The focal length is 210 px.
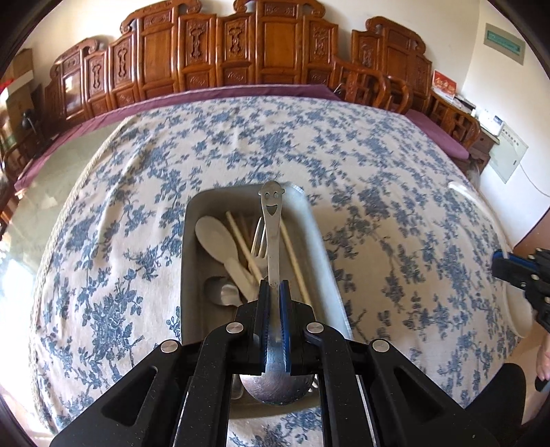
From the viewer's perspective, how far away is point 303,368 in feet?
0.216

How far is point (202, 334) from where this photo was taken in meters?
0.172

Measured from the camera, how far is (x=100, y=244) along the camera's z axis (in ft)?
0.715

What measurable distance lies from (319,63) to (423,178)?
1.053 metres

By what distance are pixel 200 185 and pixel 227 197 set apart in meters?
0.095

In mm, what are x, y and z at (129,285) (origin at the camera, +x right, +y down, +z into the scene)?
(-166, 58, 194)

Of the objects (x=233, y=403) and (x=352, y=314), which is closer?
(x=233, y=403)

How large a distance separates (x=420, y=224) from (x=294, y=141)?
27.5 cm

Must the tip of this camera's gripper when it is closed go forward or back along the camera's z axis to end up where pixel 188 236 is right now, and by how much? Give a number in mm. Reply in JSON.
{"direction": "forward", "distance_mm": 61}

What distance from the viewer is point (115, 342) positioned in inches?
6.10

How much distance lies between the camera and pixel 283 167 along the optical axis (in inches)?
12.89

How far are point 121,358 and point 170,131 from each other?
1.462 feet

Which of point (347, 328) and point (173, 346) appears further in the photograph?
point (347, 328)

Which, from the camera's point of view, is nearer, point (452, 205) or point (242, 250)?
point (242, 250)

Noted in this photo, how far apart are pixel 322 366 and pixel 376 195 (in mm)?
304

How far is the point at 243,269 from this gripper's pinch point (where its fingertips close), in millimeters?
81

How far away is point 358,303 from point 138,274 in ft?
0.809

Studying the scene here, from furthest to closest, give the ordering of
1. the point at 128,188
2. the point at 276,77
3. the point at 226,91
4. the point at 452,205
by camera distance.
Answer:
the point at 276,77
the point at 226,91
the point at 452,205
the point at 128,188

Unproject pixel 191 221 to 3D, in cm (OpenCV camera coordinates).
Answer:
(-8.5, -1.3, 20.7)

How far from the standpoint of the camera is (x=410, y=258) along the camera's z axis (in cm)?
24.1

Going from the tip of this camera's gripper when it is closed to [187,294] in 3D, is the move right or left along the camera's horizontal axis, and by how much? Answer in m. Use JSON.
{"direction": "left", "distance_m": 0.072}

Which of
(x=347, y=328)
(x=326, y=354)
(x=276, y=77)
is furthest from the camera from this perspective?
(x=276, y=77)

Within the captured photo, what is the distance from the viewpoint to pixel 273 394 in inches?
3.82

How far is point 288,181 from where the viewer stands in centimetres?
30.7

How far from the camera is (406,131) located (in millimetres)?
510

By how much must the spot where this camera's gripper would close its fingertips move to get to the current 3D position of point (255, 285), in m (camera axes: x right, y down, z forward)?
(-0.018, 0.014, 0.066)

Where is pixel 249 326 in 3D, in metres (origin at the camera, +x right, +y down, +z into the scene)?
(-0.011, 0.040, 0.085)
